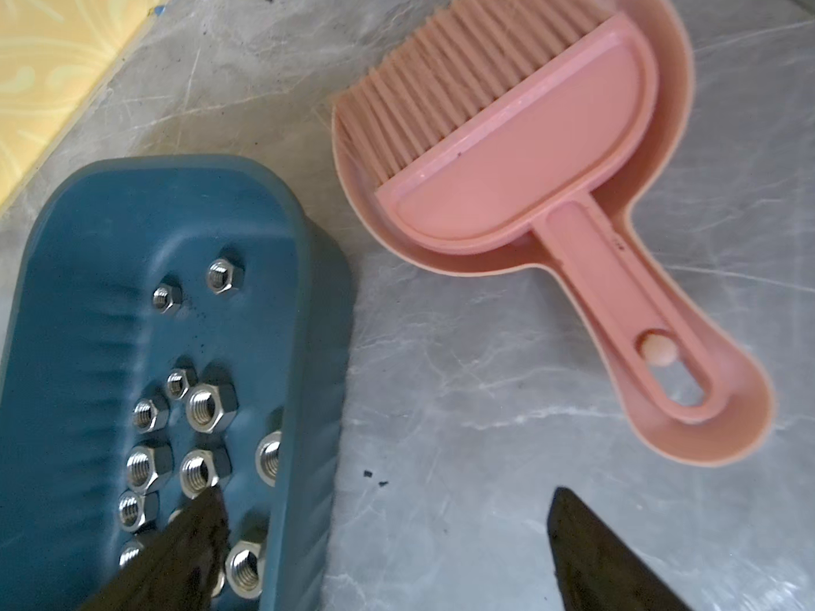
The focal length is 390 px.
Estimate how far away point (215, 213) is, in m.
0.223
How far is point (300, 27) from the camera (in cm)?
24.5
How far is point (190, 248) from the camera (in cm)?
24.4
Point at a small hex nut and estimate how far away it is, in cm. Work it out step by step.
Pixel: (212, 400)
Edges: (184, 408), (237, 408)
Size in pixels = 237 - 184 = 53 px
Actual size ≈ 3.1 cm
Distance = focal length × actual size / size in pixels = 390 × 3.1 / 53 = 22.8 cm
